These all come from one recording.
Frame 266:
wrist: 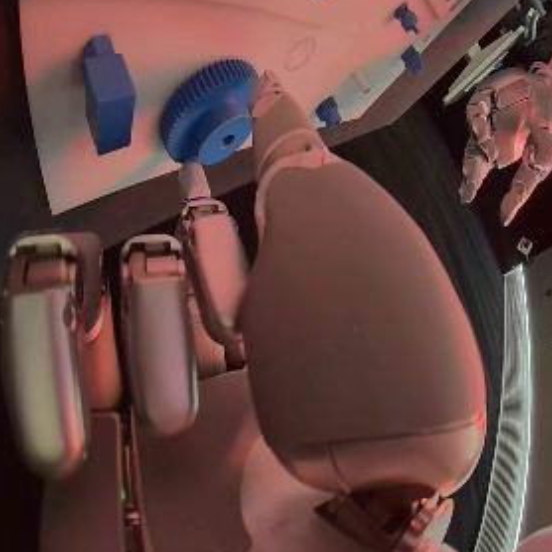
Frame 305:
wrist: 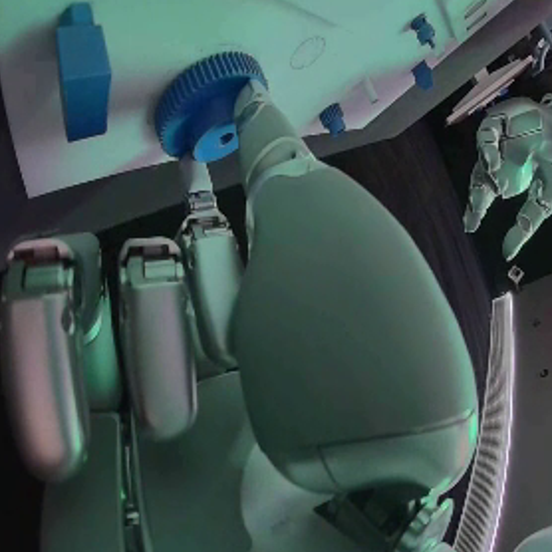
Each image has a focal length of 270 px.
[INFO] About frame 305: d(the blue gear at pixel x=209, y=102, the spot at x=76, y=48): 6.4 cm
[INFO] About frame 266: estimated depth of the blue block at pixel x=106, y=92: 5.6 cm
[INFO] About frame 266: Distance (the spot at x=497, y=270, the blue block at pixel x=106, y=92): 293.5 cm
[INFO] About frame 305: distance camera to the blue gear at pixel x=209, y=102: 10.1 cm
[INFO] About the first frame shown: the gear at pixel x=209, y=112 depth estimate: 11.3 cm
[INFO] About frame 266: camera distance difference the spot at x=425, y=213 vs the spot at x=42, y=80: 119.8 cm
